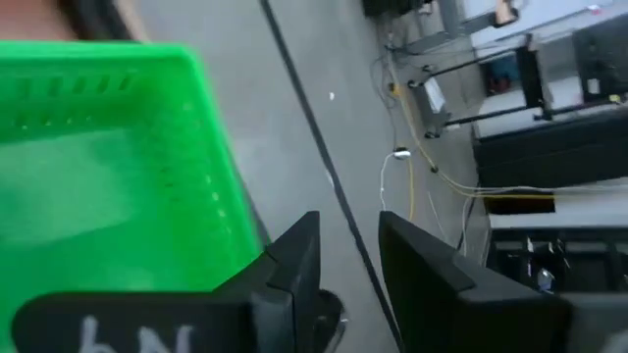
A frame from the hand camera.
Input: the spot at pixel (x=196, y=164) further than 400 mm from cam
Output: No.
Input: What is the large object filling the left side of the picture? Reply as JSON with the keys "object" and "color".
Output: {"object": "plastic basket", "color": "green"}
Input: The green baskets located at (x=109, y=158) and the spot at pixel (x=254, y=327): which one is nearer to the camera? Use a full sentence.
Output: Measured from the camera, the closer of the green baskets located at (x=109, y=158) and the spot at pixel (x=254, y=327) is the spot at pixel (x=254, y=327).
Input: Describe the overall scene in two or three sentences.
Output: A black two-jawed gripper reaches in from the bottom edge, with a bright green plastic basket to its left. Behind them is a grey floor crossed by a long dark line. Yellow and white cables, a black wheeled frame and dark, cluttered furniture are on the right.
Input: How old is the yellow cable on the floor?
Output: Can't tell from the photo.
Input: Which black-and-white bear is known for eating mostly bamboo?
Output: The giant panda
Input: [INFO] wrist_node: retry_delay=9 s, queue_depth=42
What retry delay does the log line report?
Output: 9 s
